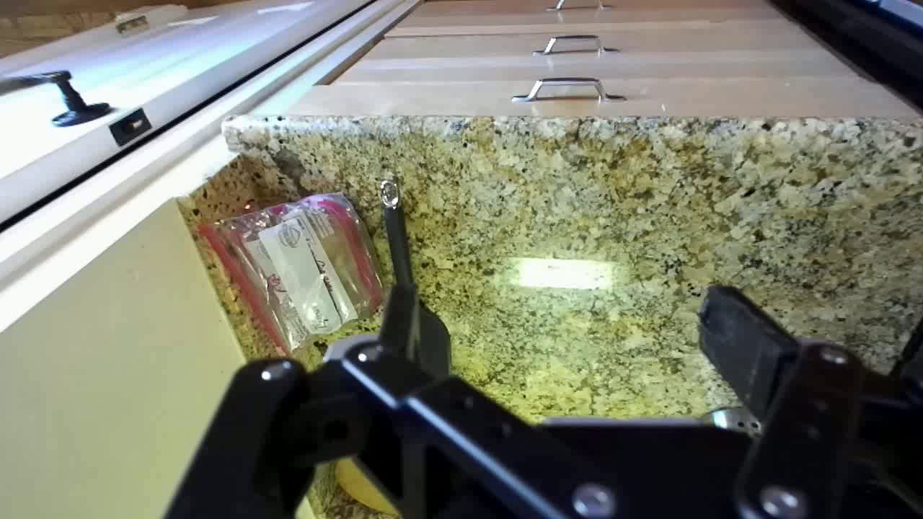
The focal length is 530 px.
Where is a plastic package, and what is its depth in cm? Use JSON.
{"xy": [293, 247], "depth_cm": 58.5}
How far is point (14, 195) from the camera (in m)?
0.504
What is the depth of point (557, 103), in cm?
58.3
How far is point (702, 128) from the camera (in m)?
0.500
